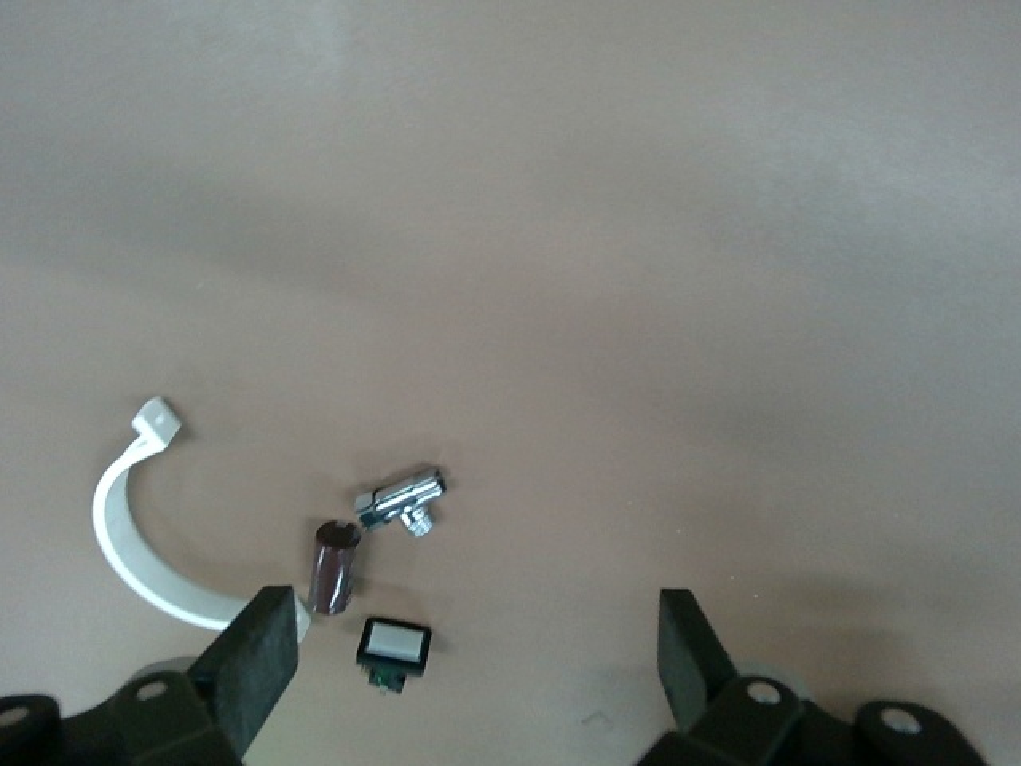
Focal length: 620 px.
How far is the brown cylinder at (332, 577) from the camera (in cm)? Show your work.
Real size ≈ 6.3 cm
Endpoints: (329, 613), (339, 523)
Size in the image = √((339 - 329)² + (613 - 523)²) = 91 px
Distance = focal length · real size / size in the image = 620 · 6.3 / 91 = 42.9 cm
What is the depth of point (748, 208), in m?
0.331
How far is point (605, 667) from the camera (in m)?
0.483
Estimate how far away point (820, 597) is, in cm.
44.8
